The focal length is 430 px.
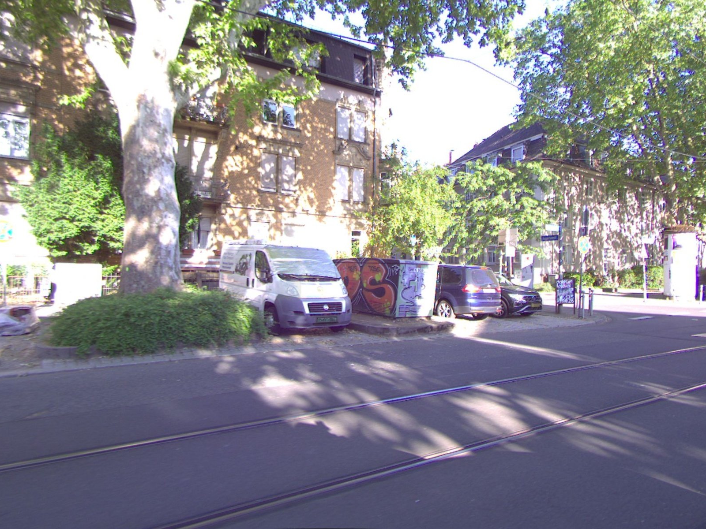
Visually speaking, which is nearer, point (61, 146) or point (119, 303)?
point (119, 303)

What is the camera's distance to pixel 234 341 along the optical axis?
339 inches

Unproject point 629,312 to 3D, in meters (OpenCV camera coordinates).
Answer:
(10.39, 1.77, 17.00)

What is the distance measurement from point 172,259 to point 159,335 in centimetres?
224

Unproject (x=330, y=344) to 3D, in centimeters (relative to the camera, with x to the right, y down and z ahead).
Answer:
(-48, 164, 914)

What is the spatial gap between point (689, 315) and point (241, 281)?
15740 mm

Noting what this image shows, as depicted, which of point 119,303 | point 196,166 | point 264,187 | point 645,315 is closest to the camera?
point 119,303

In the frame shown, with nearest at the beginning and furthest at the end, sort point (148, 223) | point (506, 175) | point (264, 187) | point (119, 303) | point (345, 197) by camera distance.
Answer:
point (119, 303) < point (148, 223) < point (264, 187) < point (345, 197) < point (506, 175)

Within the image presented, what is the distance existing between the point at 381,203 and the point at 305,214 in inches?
170

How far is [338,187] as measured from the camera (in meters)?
25.9

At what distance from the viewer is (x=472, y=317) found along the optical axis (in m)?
14.3

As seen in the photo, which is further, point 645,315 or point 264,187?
point 264,187

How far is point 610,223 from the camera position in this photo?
42.8 m

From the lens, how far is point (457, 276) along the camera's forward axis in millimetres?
13373

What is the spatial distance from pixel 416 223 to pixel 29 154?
59.5 ft

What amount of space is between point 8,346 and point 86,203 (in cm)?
817

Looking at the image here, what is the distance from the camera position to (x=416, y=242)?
2548 centimetres

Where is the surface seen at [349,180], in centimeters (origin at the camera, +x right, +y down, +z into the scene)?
(-26, -482, 2611)

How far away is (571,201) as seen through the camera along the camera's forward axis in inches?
1539

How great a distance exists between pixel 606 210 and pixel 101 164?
4273 cm

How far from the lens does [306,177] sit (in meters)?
24.6

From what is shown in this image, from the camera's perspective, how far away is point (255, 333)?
29.4ft

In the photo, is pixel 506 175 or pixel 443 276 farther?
pixel 506 175
